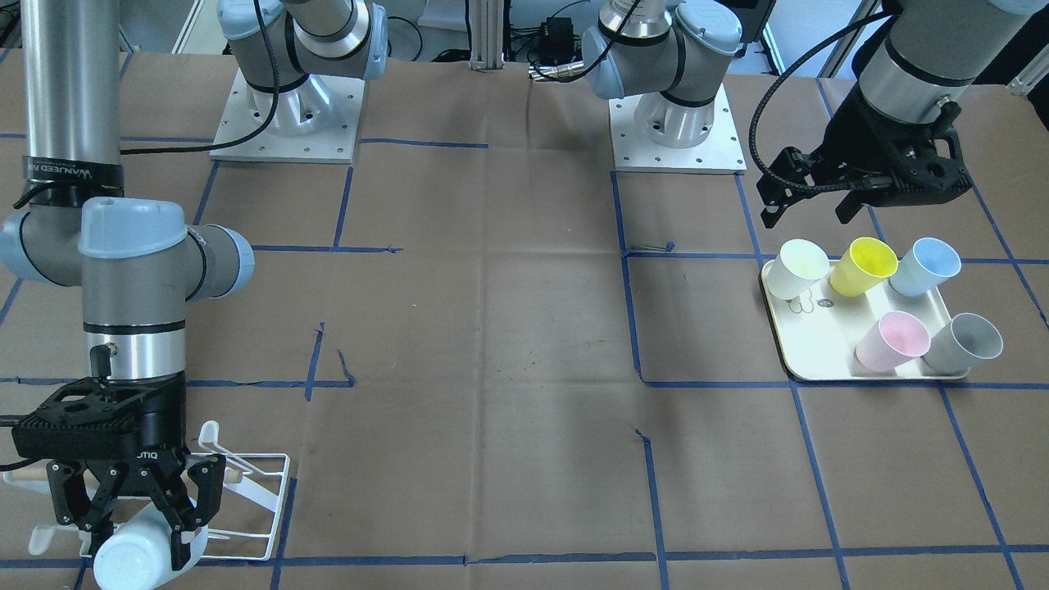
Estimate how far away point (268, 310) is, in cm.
90.0
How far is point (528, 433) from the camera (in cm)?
82.1
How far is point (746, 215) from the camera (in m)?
1.041
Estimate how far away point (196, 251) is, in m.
0.524
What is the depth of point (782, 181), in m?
0.561
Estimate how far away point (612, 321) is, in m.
0.915
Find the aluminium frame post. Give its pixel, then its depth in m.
(486, 16), 1.088 m
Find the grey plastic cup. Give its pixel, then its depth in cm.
(967, 338), 88.1 cm
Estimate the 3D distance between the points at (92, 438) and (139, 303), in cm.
11.1
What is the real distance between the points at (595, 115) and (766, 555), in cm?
82.5
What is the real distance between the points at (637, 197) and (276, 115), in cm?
67.5
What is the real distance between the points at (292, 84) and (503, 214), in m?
0.433
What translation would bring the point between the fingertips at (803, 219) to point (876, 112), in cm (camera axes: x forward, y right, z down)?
-15.8, -1.4, -6.9
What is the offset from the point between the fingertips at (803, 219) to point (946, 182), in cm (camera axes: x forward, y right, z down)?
-18.1, 2.9, -0.5
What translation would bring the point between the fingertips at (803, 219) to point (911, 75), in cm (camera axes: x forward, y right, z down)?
-19.5, -0.9, -8.6
